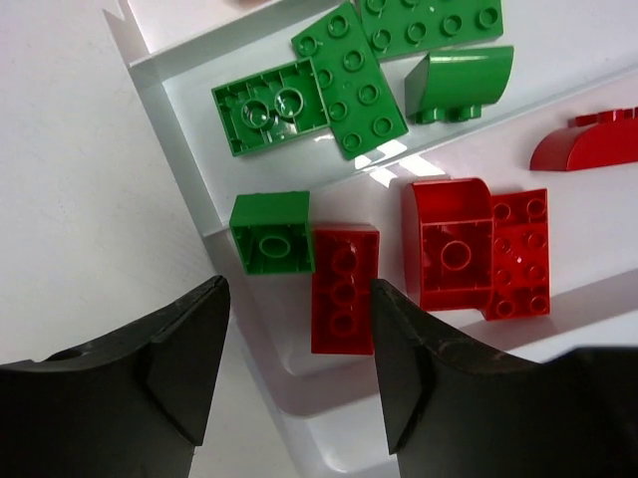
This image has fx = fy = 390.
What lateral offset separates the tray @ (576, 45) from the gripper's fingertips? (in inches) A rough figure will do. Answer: Right: 5 in.
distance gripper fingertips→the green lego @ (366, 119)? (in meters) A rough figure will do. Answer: 0.09 m.
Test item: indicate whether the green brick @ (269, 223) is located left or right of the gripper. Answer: Left.
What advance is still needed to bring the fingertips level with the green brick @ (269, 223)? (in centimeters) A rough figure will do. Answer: 2 cm.
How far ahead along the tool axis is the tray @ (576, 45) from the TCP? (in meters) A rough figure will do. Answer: 0.11 m.
